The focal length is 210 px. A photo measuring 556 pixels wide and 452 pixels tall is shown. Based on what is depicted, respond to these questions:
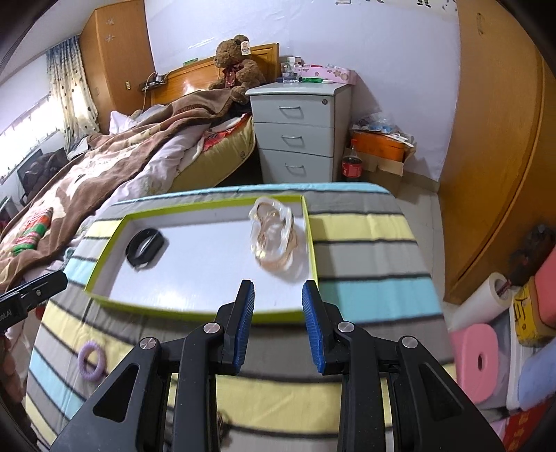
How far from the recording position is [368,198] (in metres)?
0.30

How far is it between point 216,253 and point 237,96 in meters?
0.93

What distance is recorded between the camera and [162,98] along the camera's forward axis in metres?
1.53

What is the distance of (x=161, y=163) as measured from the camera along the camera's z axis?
2.028ft

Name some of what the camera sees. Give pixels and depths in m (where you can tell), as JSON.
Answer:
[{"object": "wooden wardrobe", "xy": [493, 139]}, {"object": "purple spiral hair tie", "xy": [91, 360]}, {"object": "black wristband", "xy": [145, 247], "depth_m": 0.242}]

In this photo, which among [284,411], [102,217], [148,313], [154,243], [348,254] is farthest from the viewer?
[102,217]

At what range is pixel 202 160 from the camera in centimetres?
79.2

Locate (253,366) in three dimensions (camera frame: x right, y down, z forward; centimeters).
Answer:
(-2.0, 11.4, 15.8)

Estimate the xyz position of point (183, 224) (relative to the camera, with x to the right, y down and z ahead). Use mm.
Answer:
(-135, -13, 291)

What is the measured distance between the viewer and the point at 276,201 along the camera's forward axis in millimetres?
252

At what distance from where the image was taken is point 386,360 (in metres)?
0.06

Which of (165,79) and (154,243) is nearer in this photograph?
(154,243)

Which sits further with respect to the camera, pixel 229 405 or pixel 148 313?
pixel 148 313

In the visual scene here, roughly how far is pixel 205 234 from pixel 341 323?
234mm

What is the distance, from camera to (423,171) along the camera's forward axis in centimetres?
106.6

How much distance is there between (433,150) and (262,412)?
1.40m

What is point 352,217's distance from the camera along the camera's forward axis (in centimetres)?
27.3

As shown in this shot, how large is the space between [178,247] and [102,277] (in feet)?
0.41
